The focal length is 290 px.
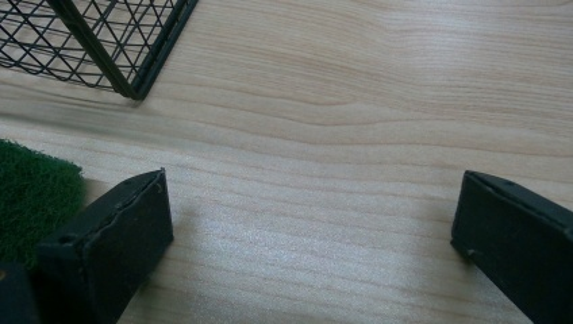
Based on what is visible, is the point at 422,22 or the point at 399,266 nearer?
the point at 399,266

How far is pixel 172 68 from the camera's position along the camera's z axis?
0.130 m

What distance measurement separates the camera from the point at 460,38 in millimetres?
137

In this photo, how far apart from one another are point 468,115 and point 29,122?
0.580ft

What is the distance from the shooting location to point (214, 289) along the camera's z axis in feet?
0.293

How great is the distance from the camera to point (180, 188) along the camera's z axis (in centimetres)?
10.4

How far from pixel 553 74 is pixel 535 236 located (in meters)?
0.107

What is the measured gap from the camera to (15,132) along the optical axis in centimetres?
11.5

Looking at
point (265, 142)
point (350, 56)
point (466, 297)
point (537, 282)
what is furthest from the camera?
point (350, 56)

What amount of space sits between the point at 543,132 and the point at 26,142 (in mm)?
201

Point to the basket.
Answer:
(127, 54)

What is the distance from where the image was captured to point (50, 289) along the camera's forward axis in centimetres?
5.3

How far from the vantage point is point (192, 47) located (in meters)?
0.136

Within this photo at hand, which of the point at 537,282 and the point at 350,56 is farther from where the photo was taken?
the point at 350,56

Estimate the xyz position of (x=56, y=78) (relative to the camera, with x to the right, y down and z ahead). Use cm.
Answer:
(-10.1, -3.6, 12.8)

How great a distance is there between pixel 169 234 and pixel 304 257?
0.043m

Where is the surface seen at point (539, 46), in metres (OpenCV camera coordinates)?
(0.117, -0.053, 0.135)

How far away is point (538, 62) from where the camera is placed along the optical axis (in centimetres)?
13.0
